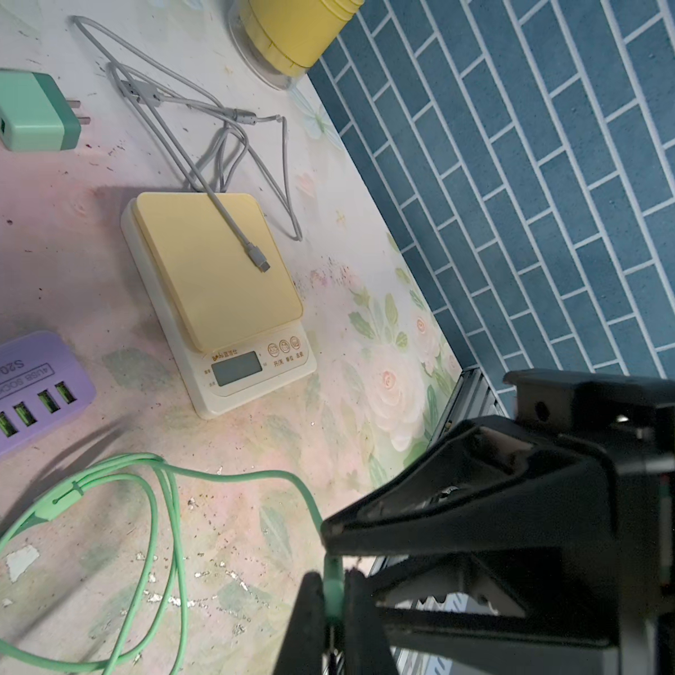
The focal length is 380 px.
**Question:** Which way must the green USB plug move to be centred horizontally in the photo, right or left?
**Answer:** right

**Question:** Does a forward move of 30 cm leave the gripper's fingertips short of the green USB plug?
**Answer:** No

